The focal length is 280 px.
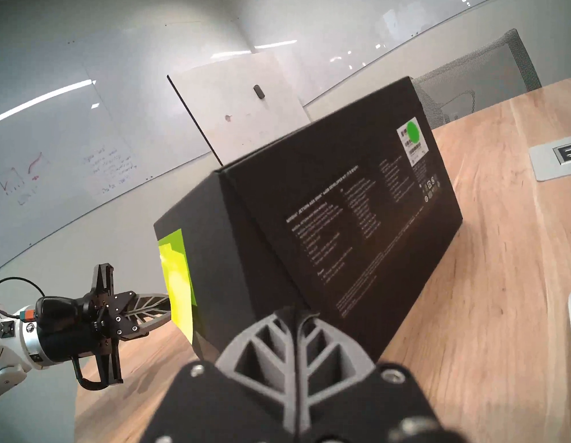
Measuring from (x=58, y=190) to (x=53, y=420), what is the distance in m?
1.406

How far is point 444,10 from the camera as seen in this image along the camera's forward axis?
6.115 feet

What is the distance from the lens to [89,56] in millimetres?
1840

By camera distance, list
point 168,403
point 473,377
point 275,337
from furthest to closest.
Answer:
1. point 473,377
2. point 275,337
3. point 168,403

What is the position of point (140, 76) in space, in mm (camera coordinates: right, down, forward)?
(-1142, -1149, 2087)

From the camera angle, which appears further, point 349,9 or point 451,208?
point 349,9

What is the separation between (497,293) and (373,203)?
106 mm

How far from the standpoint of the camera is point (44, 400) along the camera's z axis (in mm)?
1283

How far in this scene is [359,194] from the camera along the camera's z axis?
18.4 cm

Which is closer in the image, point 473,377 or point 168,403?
point 168,403

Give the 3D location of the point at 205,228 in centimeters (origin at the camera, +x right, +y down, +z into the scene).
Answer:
(-4.8, 0.3, 16.4)

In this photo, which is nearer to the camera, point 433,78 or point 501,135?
point 501,135

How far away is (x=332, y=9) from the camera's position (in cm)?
235.6

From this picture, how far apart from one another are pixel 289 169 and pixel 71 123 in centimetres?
220.5

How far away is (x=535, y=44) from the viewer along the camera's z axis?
1579 millimetres

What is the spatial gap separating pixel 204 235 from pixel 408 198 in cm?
15.8

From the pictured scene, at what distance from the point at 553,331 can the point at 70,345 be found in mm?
428

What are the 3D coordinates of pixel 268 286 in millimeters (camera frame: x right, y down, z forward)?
(-9, 33, 142)

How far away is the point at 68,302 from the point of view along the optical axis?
0.261 metres

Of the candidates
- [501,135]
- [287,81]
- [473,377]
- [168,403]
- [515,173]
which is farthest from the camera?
[287,81]

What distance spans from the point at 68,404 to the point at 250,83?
276.2 cm

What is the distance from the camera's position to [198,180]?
2255 millimetres

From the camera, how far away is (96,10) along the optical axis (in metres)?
1.911
